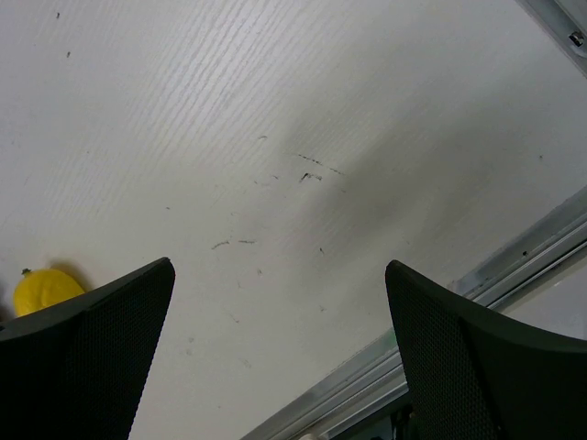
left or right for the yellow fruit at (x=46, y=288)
From what I can see, left.

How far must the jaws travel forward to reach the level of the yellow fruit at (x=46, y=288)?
Something like 5.6 centimeters.

